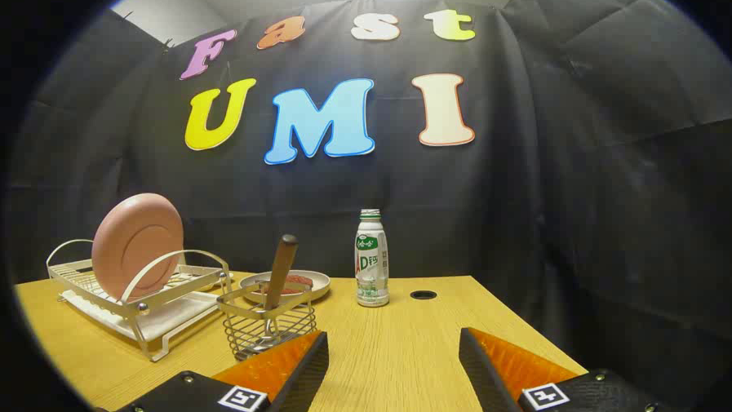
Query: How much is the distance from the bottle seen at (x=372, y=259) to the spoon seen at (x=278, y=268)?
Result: Around 11.4 in, point to point.
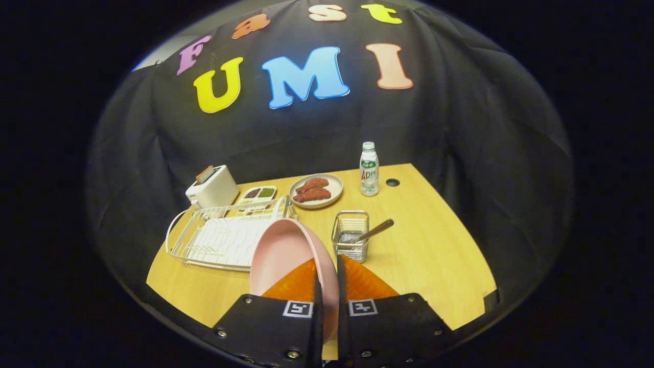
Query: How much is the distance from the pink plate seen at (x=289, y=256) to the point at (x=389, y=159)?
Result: Around 27.3 in, point to point.
